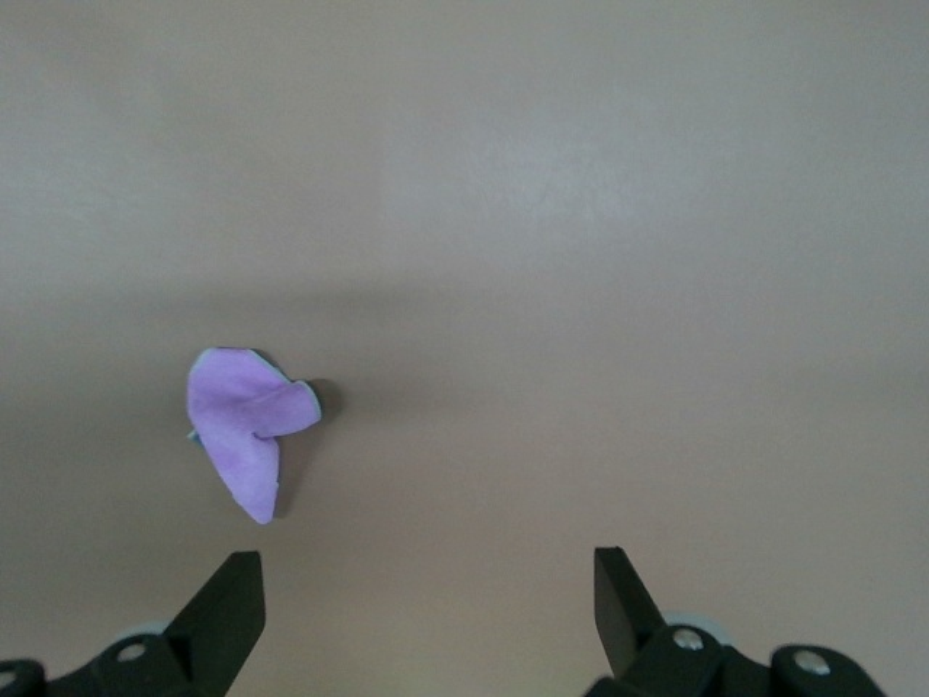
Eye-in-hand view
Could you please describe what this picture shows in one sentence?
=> A crumpled purple cloth with light teal edging lies on a plain beige-grey surface, with two black gripper fingers visible at the bottom of the view.
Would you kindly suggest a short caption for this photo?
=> Purple cloth near a black gripper
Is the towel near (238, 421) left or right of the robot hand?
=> Left.
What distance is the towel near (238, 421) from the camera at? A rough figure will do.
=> 554 mm.
